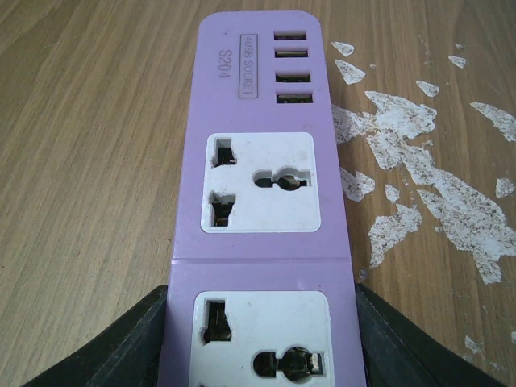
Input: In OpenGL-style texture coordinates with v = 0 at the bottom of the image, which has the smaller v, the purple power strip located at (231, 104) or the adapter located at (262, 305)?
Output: The adapter
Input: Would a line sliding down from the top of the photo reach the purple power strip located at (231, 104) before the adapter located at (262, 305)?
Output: Yes
